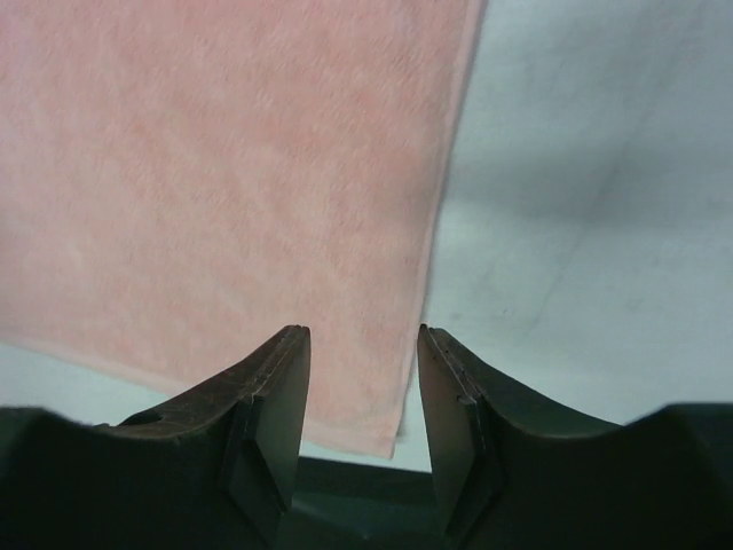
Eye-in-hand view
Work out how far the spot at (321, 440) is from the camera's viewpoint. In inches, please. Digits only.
11.5

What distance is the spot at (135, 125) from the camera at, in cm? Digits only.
21.8

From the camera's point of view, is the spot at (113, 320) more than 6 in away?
Yep

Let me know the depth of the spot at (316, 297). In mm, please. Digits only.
241

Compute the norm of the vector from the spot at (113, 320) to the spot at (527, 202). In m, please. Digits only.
0.261

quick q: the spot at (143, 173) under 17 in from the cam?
Yep

